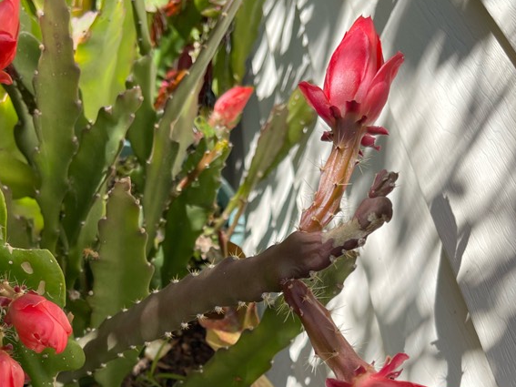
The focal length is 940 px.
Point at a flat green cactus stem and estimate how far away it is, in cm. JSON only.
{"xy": [55, 113], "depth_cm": 68.4}
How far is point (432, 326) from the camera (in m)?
0.663
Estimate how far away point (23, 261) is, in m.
0.558
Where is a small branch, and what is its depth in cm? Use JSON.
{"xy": [228, 284], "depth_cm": 50.0}
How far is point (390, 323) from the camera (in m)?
0.732
